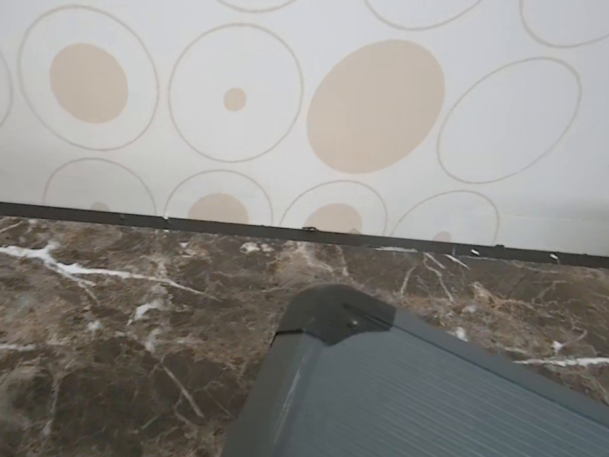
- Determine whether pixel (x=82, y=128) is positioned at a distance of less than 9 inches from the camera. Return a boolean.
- False
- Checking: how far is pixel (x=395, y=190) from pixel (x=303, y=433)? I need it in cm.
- 29 centimetres.
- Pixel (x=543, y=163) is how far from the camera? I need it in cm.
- 44 centimetres.
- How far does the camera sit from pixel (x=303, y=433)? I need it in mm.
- 171 millimetres.
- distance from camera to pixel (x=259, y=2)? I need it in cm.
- 31 centimetres.
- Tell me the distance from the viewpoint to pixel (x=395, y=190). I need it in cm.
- 43 centimetres.
